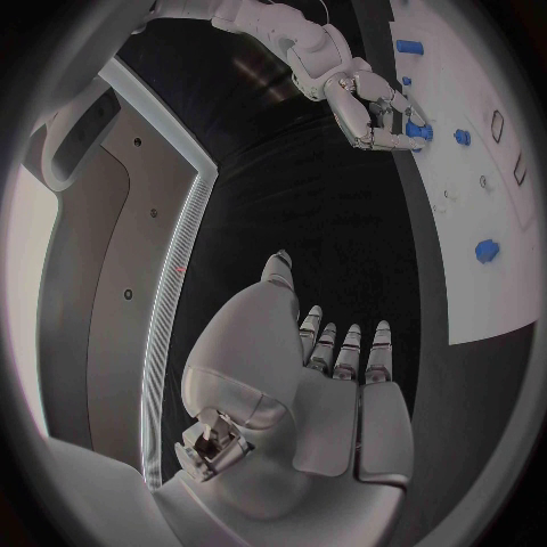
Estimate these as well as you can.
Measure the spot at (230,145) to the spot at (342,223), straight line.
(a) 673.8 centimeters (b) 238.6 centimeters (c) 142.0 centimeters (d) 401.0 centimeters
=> c
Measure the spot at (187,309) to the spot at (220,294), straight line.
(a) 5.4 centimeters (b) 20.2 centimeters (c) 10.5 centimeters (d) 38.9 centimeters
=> d
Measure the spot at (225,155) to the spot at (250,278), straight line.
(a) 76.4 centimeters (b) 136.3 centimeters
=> b
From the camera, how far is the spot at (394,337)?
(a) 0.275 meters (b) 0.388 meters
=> b
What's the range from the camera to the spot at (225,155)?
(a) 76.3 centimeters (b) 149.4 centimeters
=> b
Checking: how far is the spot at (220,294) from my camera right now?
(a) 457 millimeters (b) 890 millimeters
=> b
